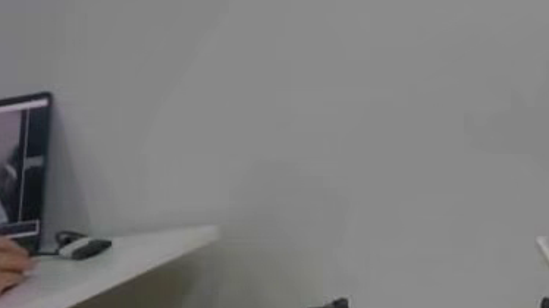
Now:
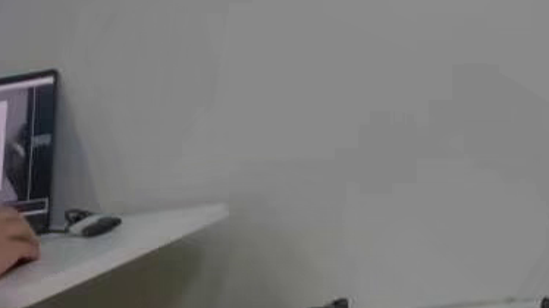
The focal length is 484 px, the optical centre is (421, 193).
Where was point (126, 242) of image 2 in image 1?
[117, 264]
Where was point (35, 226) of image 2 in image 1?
[26, 248]
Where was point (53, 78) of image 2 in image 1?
[47, 100]
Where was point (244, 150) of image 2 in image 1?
[236, 171]
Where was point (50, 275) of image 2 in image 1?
[39, 300]
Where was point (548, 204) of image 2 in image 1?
[537, 225]
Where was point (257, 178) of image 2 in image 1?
[249, 199]
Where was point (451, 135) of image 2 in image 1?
[441, 157]
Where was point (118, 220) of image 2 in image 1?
[108, 242]
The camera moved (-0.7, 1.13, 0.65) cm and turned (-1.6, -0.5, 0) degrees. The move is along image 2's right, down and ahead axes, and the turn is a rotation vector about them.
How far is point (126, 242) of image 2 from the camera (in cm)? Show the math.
Match in image 1: (117, 264)
Lens distortion: small
Without the rotation = (117, 264) rotated by (1.6, 0.5, 0) degrees = (124, 250)
Disparity in y = 250 - 242 = 8 px, too small to triangulate
Estimated depth ~ 52.4 cm
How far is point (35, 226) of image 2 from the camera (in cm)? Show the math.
Match in image 1: (26, 248)
Lens distortion: too large to triangulate
Estimated depth ~ 66.1 cm
